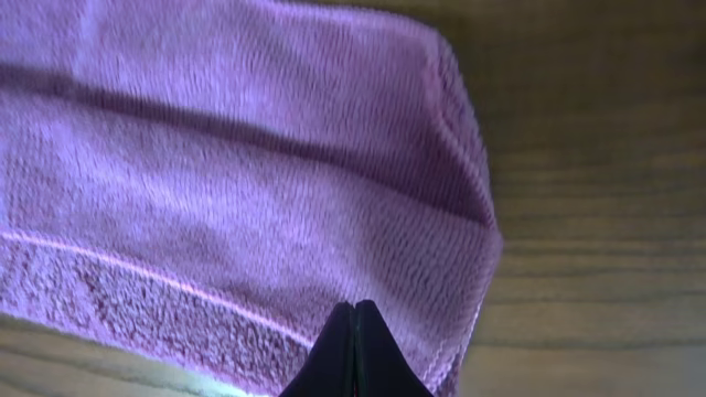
### How far away does the spot at (331,274) sit from the point where this was shot?
12.4 centimetres

### Give me the depth of the spot at (210,357).
13.6 centimetres

### What's the spatial distance between the spot at (147,197) and the spot at (331,274)?
7.5 centimetres

### Determine the distance from the spot at (446,314) to the spot at (434,207).
3.6 centimetres

### Guess how far the spot at (446,314) is from the lens.
11.8 centimetres

### The spot at (434,207) — depth?
12.3 centimetres

### What is the distance between the camera and the spot at (147,197)?
13.4 centimetres

### In three-dimensional space, how far apart are the spot at (210,357) and the spot at (539,194)?
13.6 centimetres

